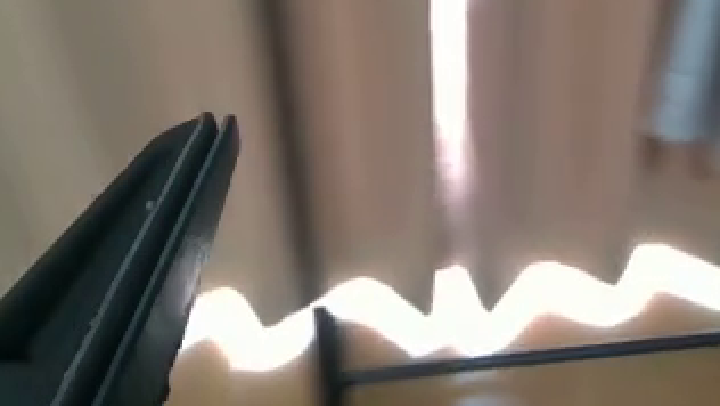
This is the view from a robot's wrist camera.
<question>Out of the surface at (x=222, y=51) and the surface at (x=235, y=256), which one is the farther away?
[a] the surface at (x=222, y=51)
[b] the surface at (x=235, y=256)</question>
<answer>b</answer>
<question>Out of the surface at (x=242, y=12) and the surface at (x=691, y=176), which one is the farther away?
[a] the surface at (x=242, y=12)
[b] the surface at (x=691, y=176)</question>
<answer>b</answer>
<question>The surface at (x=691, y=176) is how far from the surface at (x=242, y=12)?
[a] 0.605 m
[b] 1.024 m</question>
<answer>a</answer>
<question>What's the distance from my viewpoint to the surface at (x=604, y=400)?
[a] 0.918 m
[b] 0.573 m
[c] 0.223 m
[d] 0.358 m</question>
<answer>a</answer>
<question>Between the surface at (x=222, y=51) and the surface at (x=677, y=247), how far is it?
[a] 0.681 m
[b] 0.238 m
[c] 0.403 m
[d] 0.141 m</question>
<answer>a</answer>
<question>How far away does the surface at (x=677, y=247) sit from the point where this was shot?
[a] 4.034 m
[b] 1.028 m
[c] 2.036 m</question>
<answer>b</answer>
